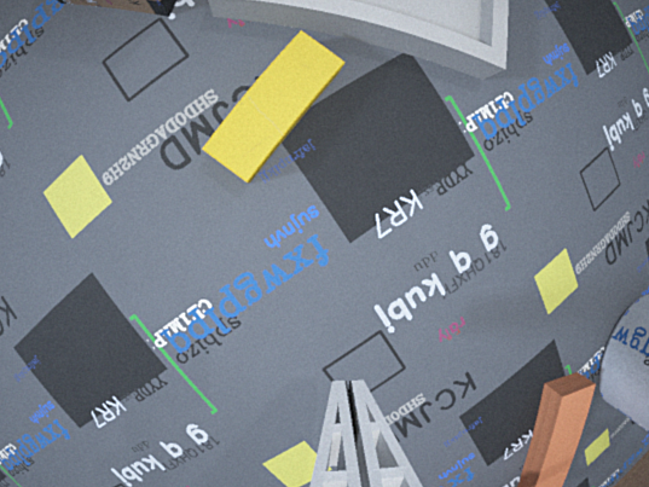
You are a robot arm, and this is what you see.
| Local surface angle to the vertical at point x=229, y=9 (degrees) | 0° |
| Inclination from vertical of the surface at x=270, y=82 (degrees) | 90° |
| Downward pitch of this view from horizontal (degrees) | 79° |
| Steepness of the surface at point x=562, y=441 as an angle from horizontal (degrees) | 0° |
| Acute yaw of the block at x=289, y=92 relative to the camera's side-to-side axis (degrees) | 52° |
